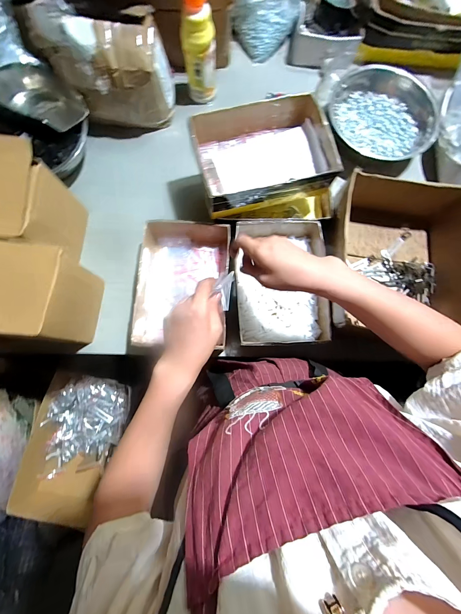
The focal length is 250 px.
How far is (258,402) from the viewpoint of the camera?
1.016ft

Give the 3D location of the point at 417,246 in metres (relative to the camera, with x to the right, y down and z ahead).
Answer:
(0.424, -0.136, 0.576)

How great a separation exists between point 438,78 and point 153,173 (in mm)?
768

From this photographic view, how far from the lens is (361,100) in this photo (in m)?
0.63

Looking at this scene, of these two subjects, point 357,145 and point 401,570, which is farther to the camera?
point 357,145

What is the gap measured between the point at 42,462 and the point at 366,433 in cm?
82.9

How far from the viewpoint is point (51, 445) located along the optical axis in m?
0.70

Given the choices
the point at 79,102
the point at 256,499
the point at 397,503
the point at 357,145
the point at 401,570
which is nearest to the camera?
the point at 401,570

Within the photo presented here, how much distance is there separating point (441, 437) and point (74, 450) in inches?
33.59

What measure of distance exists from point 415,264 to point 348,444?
0.49 metres

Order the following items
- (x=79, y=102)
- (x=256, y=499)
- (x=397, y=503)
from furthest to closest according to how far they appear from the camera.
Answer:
1. (x=79, y=102)
2. (x=256, y=499)
3. (x=397, y=503)

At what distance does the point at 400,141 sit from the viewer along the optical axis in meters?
0.61

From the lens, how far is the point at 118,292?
2.025 feet

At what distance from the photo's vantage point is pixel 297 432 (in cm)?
24.0

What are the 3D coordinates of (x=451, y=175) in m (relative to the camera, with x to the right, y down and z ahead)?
(0.521, -0.310, 0.599)

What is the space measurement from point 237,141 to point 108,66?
10.83 inches

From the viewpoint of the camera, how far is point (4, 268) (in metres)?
0.39

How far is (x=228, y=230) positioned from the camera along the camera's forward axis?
1.683ft

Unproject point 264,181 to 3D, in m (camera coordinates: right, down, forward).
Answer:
(0.067, -0.250, 0.505)

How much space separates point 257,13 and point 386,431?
916mm

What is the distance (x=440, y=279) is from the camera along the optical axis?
0.54 meters

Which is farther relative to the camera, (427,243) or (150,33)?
(427,243)

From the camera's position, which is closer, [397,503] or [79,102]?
[397,503]
